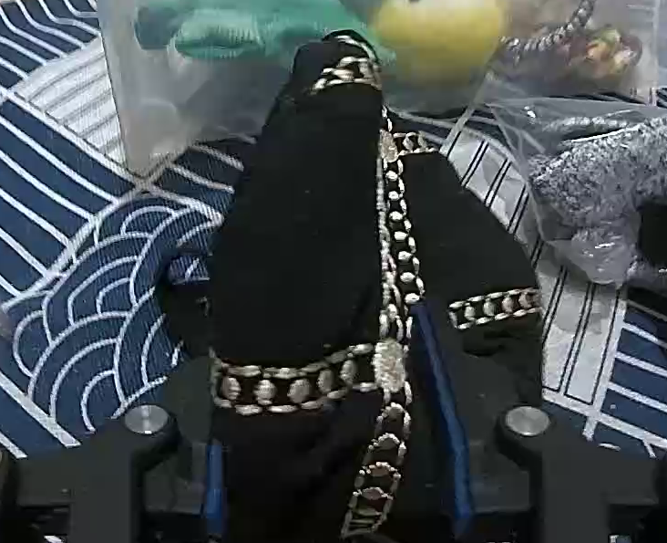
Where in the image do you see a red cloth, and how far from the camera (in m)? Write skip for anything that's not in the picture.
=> skip
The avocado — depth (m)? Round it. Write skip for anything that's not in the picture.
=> skip
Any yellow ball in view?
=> yes
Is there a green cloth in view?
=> yes
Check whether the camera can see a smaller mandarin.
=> no
